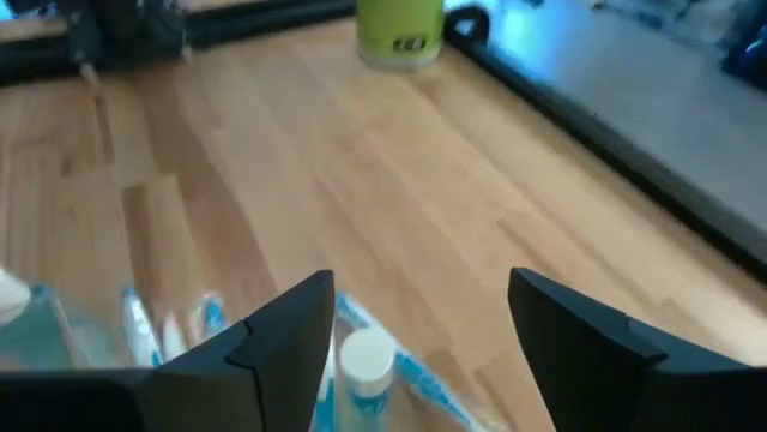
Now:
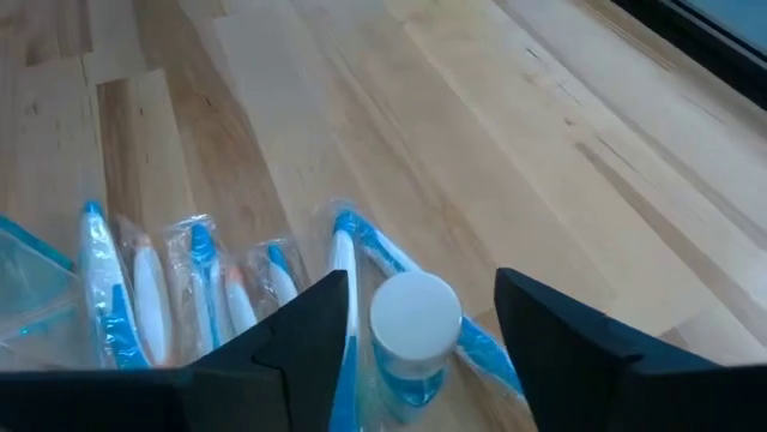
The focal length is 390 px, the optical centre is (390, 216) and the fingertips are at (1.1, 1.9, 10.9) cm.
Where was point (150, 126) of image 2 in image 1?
[166, 222]
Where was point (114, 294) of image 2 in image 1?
[153, 359]
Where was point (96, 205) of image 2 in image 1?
[132, 291]
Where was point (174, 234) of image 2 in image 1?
[192, 309]
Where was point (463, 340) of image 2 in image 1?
[412, 376]
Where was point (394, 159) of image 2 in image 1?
[360, 241]
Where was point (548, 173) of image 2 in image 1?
[475, 246]
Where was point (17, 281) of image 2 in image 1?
[81, 353]
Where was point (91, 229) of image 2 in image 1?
[132, 310]
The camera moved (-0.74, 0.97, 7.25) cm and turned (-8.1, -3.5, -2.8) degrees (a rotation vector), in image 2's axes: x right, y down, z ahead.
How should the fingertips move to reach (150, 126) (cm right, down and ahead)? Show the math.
Same point in image 1: (166, 222)
Lens distortion: small
Corrected for the turn = (166, 222) rotated by (8.1, 3.5, 2.8) degrees = (196, 157)
Shift in x = 196 − 150 = 46 px
Pixels from centre = 196 − 390 = -194 px
Depth = (focal length × move right − pixels from centre × move ahead) ÷ shift = (390 × (-0.74) − (-194) × 7.25) ÷ 46 = (-288.6 − (-1406.5)) ÷ 46 = 1117.9 ÷ 46 = 24.3 cm
Right of the camera ≈ -15.2 cm
Down from the camera ≈ -5.6 cm
From the fingertips = (right, down, depth) − fingertips = (-15.2, -5.6, 24.3) − (1.1, 1.9, 10.9) = (-16.3, -7.5, 13.4) cm
Between the fingers? no
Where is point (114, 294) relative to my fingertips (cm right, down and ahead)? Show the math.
Same point in image 1: (153, 359)
Lens distortion: small
Corrected for the turn = (153, 359) rotated by (8.1, 3.5, 2.8) degrees = (188, 285)
Shift in x = 188 − 114 = 74 px
Pixels from centre = 188 − 390 = -202 px
Depth = (focal length × move right − pixels from centre × move ahead) ÷ shift = (390 × (-0.74) − (-202) × 7.25) ÷ 74 = (-288.6 − (-1464.5)) ÷ 74 = 1175.9 ÷ 74 = 15.9 cm
Right of the camera ≈ -11.5 cm
Down from the camera ≈ 3.2 cm
From the fingertips = (right, down, depth) − fingertips = (-11.5, 3.2, 15.9) − (1.1, 1.9, 10.9) = (-12.6, 1.3, 5.0) cm
Between the fingers? no
